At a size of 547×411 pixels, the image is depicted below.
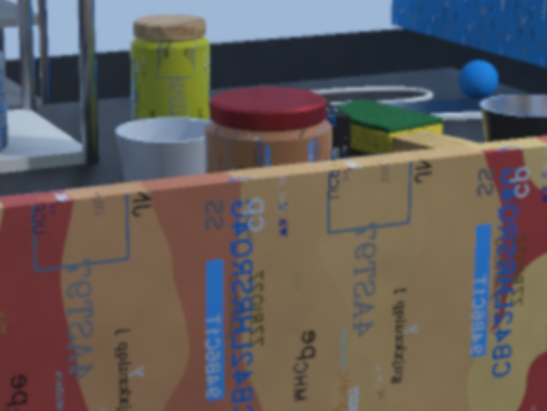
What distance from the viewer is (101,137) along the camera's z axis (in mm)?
1488

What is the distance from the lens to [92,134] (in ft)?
4.518

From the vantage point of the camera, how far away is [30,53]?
1542mm

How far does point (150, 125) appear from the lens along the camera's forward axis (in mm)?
1227
